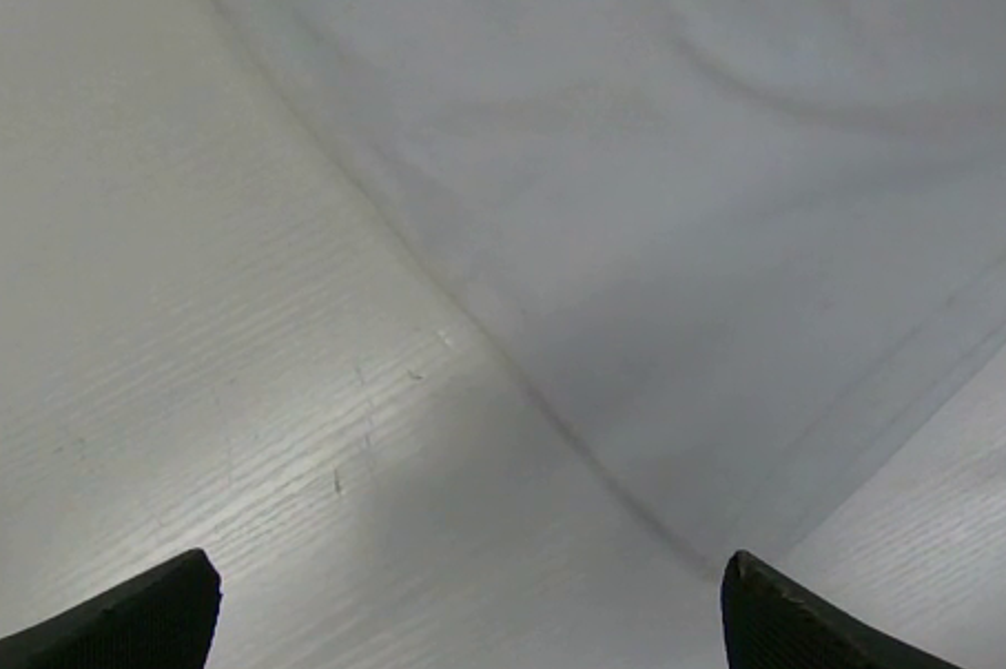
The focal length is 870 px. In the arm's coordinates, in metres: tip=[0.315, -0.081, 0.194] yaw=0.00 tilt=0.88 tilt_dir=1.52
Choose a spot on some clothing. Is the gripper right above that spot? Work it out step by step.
Clothing: pixel (741, 196)
Going straight down, the gripper lands at: (457, 507)
Error right in the picture ≈ 0.107 m
Error up in the picture ≈ 0.119 m
Picture right, in the arm's axes = (cos(yaw), sin(yaw)) = (cos(0.00), sin(0.00)) = (1.000, 0.000)
Picture up, in the arm's axes = (-sin(yaw), cos(yaw)) = (0.000, 1.000)
Move = error right × picture right + error up × picture up = 0.107 × (1.000, 0.000) + 0.119 × (0.000, 1.000) = (0.107, 0.119) m
Goal = tip + move = (0.315, -0.081) + (0.107, 0.119) = (0.422, 0.038) m
Length of the move = √(0.107² + 0.119²) = 0.160 m
Lined up (within 0.02 m)? 0.160 ≥ 0.02, so no
